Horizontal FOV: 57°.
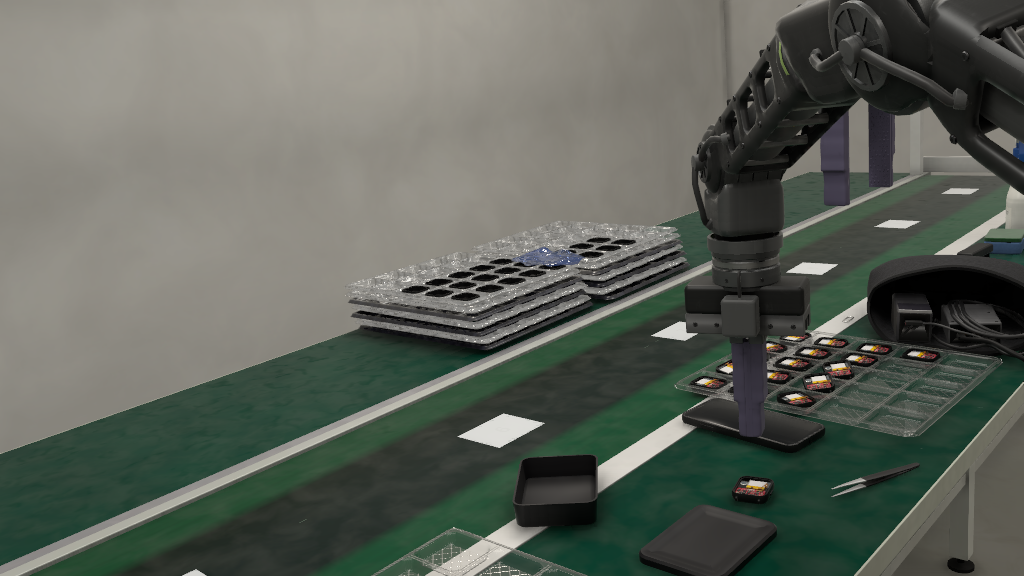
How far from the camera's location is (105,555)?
97.8 centimetres

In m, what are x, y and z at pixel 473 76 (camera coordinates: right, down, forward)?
(-0.126, -0.692, 3.098)

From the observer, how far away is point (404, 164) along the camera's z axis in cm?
290.7

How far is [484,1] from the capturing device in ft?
10.191

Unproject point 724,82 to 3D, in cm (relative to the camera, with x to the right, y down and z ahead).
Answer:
(96.7, -93.5, 431.0)

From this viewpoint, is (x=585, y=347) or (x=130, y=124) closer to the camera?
(x=585, y=347)

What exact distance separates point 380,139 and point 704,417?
74.39 inches

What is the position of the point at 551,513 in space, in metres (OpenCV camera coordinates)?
(0.039, 0.222, 0.934)

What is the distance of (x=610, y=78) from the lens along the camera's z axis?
12.004 ft

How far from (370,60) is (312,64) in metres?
0.210

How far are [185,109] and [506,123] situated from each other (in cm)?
119.4

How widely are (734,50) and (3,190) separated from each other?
3169 millimetres

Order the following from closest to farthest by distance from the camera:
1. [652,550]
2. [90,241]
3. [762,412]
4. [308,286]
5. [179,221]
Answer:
[652,550]
[762,412]
[90,241]
[179,221]
[308,286]

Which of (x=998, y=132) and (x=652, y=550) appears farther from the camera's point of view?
(x=998, y=132)

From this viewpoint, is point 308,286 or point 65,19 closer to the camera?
point 65,19

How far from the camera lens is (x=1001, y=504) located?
2388 mm

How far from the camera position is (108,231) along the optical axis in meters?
2.232

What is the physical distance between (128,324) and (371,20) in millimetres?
1116

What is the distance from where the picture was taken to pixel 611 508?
0.970 metres

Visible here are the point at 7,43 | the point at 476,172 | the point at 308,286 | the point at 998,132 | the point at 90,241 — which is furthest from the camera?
the point at 998,132

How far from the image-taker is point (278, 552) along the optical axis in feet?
3.112

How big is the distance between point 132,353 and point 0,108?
0.632 meters

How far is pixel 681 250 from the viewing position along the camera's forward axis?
2.135m
